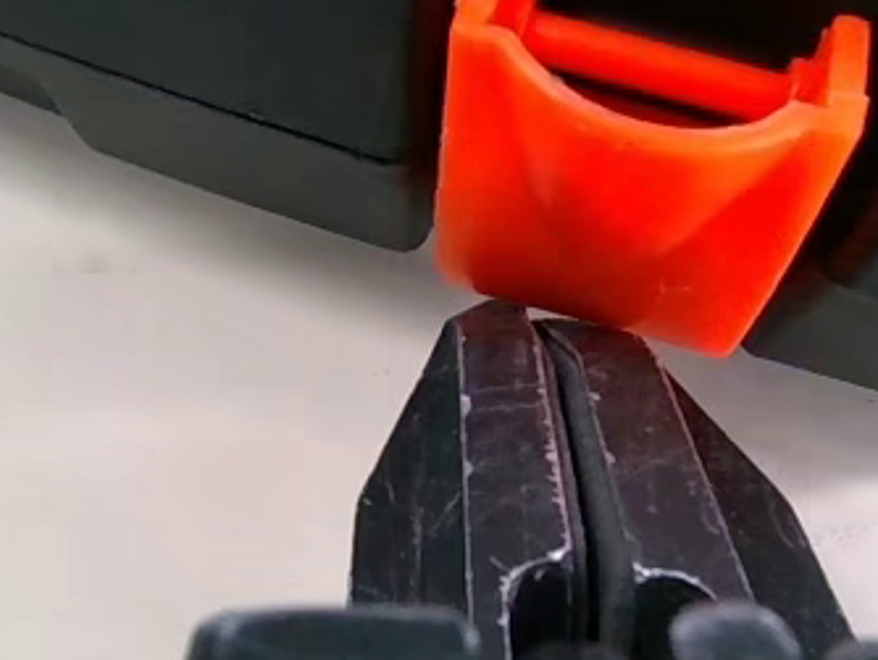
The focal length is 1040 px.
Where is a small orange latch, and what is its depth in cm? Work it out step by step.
Pixel: (647, 172)
Edges: (444, 102), (830, 197)
Size in pixels = sqrt((830 - 444)^2 + (197 - 102)^2) = 398 px
Real size ≈ 2.6 cm
Distance from the camera = focal length * real size / size in pixels = 1040 * 2.6 / 398 = 6.8 cm
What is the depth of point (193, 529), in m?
0.105
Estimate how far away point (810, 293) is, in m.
0.084
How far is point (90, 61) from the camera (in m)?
0.086
